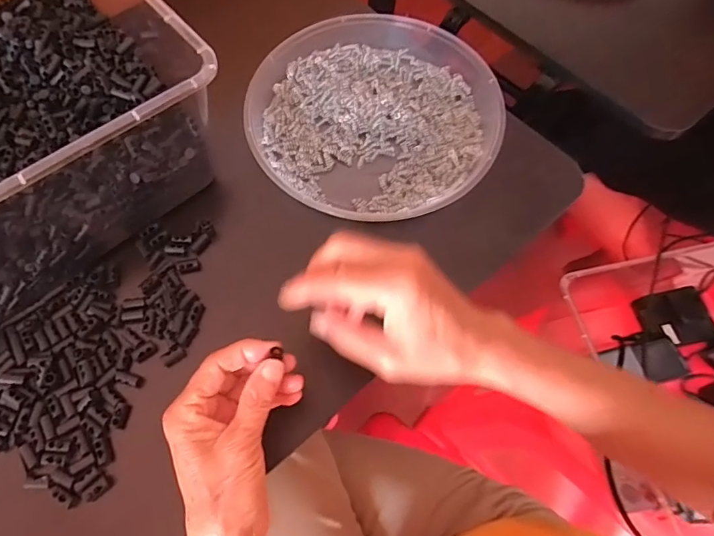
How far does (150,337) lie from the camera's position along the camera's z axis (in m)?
0.373

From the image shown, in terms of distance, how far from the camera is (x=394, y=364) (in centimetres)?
28.8

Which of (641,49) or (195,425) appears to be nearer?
(195,425)

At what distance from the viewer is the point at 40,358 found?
35.1 cm

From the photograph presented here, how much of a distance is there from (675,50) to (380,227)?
491mm

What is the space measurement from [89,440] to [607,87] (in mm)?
762

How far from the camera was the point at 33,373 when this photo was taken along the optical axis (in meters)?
0.349

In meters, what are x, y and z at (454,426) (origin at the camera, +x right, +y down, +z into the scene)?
(0.176, 0.291, 0.936)

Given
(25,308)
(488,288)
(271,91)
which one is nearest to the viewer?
(25,308)

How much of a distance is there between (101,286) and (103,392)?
8.8 centimetres

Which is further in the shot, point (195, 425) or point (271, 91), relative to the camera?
point (271, 91)

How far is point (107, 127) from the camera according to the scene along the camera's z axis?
10.82 inches

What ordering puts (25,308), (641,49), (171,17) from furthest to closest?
(641,49) > (25,308) > (171,17)

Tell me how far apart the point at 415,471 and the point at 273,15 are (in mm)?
567

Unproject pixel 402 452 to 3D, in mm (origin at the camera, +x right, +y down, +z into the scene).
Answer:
(45, 195, 532)

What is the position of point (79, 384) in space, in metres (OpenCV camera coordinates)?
(-0.214, 0.090, 0.351)

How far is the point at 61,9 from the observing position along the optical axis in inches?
15.86

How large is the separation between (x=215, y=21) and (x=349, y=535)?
24.27 inches

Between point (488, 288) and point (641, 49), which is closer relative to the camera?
point (641, 49)

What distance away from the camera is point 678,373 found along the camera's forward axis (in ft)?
2.139

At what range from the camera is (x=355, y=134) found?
452mm

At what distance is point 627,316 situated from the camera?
708 mm

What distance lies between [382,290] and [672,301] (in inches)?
22.41
